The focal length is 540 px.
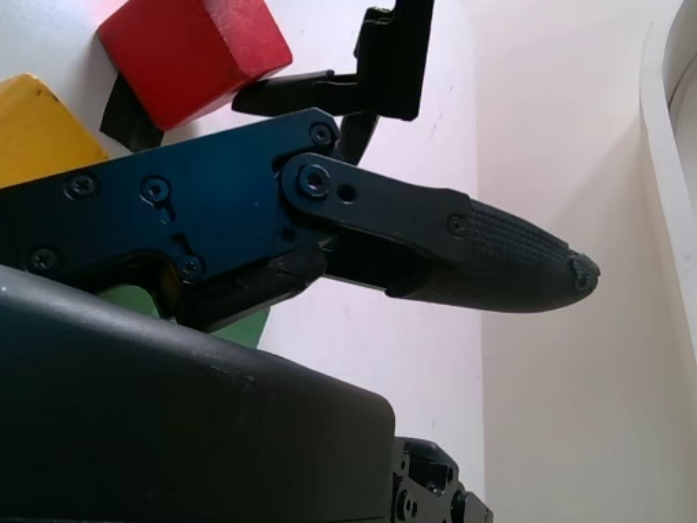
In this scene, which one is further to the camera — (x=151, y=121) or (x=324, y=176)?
(x=151, y=121)

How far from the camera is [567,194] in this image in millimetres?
863

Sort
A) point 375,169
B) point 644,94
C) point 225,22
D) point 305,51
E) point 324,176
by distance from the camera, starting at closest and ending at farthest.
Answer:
point 324,176, point 225,22, point 305,51, point 375,169, point 644,94

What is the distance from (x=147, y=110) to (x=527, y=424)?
2.202 ft

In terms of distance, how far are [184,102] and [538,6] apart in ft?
3.294

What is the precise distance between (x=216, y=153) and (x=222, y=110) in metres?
0.206

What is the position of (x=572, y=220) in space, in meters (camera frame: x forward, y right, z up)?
(0.842, 0.351, 0.064)

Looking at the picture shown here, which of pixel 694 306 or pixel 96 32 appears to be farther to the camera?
pixel 694 306

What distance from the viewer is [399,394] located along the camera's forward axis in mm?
436

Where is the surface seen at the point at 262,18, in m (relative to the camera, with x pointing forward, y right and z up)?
(0.221, -0.035, 0.099)

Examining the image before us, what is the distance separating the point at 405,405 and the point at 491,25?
84.4 cm

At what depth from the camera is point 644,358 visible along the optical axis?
0.725m

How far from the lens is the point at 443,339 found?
55.8 cm

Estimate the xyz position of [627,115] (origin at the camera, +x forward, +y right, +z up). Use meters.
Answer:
(0.895, 0.466, 0.243)

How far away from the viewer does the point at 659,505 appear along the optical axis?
0.647m

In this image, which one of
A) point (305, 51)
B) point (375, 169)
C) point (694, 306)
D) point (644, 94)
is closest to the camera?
point (305, 51)

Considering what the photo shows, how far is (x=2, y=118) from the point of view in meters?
0.125

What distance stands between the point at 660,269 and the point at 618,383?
18.3cm

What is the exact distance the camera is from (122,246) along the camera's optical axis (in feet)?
0.258

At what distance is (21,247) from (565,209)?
875mm

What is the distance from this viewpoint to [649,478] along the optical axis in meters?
0.663

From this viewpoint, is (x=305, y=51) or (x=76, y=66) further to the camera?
(x=305, y=51)

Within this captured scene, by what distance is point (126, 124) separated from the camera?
0.717ft
